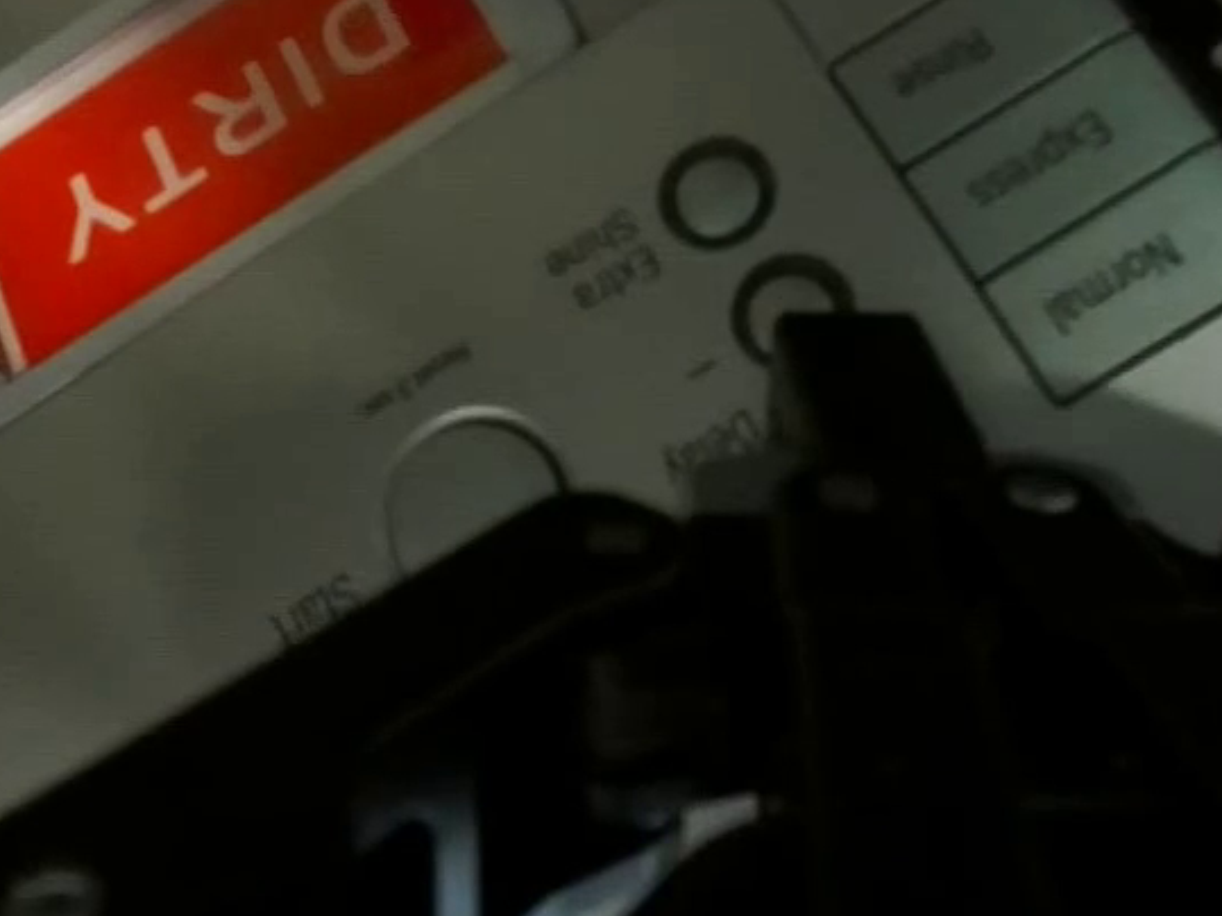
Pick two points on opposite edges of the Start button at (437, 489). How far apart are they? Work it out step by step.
True size ≈ 2.0 cm
Endpoints: (384, 520), (536, 435)
Apparent size = sqrt((536 - 384)^2 + (520 - 435)^2) = 174 px
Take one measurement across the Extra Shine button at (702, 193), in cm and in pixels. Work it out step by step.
True size ≈ 1.3 cm
Endpoints: (658, 193), (774, 193)
Apparent size = 774 - 658 = 116 px
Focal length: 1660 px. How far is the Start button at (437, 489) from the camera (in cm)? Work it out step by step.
Depth = focal length * true size / apparent size = 1660 * 2.0 / 174 = 19.1 cm
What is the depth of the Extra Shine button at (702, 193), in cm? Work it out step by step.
Depth = focal length * true size / apparent size = 1660 * 1.3 / 116 = 18.6 cm
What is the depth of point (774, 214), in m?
0.183
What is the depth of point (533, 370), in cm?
18.6
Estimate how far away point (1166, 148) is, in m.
0.174
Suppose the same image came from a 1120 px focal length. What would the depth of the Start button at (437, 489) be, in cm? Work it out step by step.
Depth = focal length * true size / apparent size = 1120 * 2.0 / 174 = 12.9 cm
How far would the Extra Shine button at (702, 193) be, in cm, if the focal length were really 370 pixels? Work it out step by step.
Depth = focal length * true size / apparent size = 370 * 1.3 / 116 = 4.1 cm
